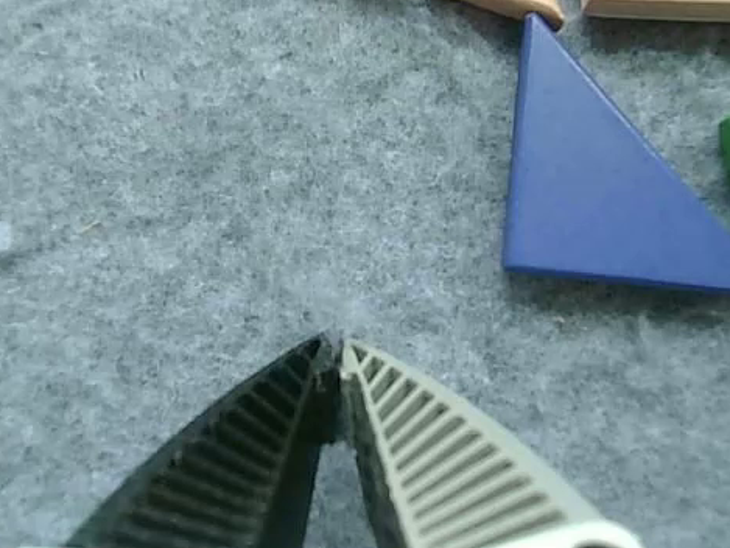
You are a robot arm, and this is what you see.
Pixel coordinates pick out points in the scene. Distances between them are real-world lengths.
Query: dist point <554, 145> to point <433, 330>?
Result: 1.6 inches
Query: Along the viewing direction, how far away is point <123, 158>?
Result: 5.4 inches
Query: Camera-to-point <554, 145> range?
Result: 4.8 inches
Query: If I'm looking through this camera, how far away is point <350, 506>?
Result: 5.2 inches
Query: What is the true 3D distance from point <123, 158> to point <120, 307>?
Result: 1.1 inches
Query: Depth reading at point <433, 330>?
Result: 5.2 inches
